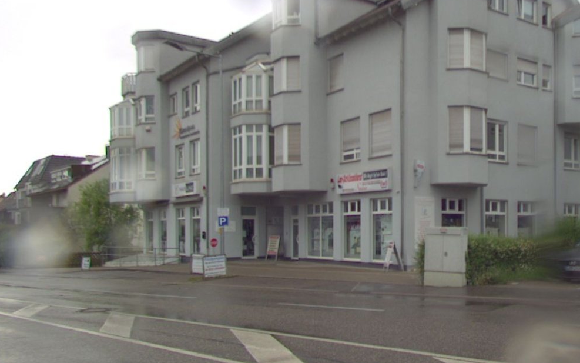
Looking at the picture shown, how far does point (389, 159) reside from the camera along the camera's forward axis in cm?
2181

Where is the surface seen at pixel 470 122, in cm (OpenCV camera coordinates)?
(662, -212, 2106)

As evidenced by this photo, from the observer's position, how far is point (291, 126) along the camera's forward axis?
2544cm

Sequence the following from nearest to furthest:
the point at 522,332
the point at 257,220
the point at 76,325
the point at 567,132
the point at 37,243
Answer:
the point at 522,332 → the point at 76,325 → the point at 567,132 → the point at 257,220 → the point at 37,243

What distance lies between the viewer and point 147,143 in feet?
110

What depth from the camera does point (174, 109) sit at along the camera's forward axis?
3322 cm

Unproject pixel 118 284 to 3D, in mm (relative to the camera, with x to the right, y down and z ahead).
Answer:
(-6666, 3972, 24120)

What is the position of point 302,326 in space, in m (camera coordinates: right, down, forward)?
(0.21, 2.35, 9.72)

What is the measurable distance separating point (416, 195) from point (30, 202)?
67844 mm

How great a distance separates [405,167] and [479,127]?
3.23 meters

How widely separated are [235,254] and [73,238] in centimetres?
2553

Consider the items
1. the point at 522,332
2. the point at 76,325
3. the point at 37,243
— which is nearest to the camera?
the point at 522,332

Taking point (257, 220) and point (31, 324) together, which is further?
point (257, 220)

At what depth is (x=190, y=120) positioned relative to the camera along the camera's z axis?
102 feet

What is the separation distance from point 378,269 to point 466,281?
7.27m

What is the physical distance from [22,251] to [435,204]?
30.4 meters

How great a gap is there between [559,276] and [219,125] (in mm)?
18159

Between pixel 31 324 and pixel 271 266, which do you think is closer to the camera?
pixel 31 324

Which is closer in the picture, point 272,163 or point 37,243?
point 272,163

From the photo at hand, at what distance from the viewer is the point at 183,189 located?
31.2 m

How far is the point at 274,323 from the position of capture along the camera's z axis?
1038cm

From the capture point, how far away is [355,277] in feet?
65.4

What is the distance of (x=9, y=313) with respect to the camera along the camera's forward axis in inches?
538
